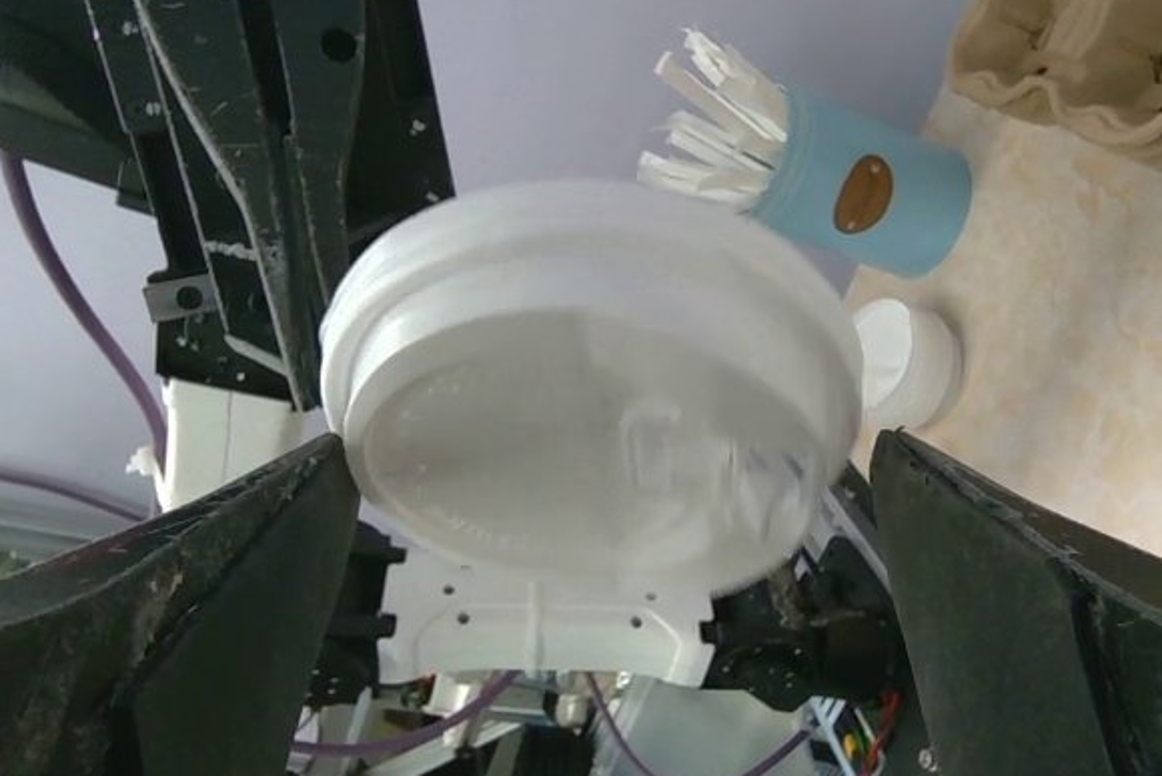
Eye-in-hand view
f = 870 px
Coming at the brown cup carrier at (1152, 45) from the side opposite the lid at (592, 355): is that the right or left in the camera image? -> Right.
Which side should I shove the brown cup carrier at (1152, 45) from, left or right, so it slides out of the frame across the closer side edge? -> Left.
